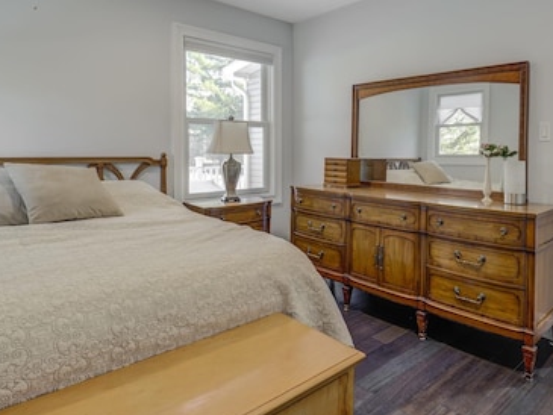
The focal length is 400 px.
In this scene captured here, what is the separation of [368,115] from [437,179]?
925mm

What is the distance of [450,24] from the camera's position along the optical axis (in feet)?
8.75

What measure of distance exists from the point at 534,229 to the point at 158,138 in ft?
9.52

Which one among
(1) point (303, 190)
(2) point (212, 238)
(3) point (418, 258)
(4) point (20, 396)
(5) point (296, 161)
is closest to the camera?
(4) point (20, 396)

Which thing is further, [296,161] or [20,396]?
[296,161]

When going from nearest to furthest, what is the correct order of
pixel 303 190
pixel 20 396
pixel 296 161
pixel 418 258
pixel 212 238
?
1. pixel 20 396
2. pixel 212 238
3. pixel 418 258
4. pixel 303 190
5. pixel 296 161

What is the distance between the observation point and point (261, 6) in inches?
146

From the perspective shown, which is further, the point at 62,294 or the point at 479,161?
the point at 479,161

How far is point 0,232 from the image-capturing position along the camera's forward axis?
7.08ft

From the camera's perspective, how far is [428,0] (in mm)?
2805

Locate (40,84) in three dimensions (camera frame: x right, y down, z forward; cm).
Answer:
(-157, -87, 307)

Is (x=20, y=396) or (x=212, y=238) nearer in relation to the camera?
(x=20, y=396)

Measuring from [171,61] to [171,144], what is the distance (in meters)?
0.70

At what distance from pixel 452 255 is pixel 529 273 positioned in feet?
1.45

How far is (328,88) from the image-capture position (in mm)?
3838

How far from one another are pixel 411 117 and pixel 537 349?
182 centimetres

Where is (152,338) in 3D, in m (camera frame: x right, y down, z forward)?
(-0.35, 0.39, 1.38)

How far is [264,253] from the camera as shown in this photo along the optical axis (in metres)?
1.69

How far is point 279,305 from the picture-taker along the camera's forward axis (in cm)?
163

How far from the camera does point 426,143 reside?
2924 millimetres

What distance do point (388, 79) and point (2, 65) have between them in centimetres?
270

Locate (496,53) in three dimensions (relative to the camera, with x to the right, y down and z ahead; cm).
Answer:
(149, -104, 241)

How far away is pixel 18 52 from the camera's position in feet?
9.76
